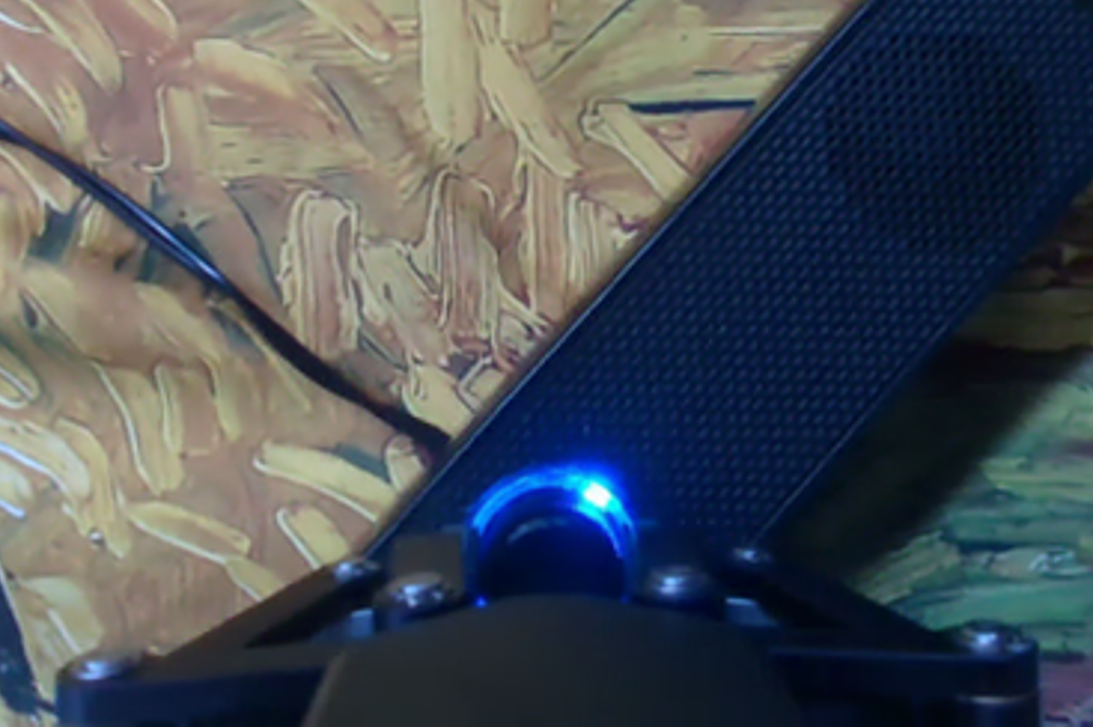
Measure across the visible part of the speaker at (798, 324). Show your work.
Actual size ≈ 5.6 cm
Edge pixels: (674, 212), (884, 402)
Size in pixels = √((884 − 674)² + (402 − 212)²) = 283 px
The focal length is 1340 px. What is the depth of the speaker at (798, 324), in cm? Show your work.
Depth = focal length × actual size / size in pixels = 1340 × 5.6 / 283 = 26.5 cm
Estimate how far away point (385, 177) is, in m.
0.318
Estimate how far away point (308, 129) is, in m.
0.318
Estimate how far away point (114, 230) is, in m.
0.315
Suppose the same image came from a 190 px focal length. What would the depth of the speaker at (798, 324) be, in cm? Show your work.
Depth = focal length × actual size / size in pixels = 190 × 5.6 / 283 = 3.8 cm
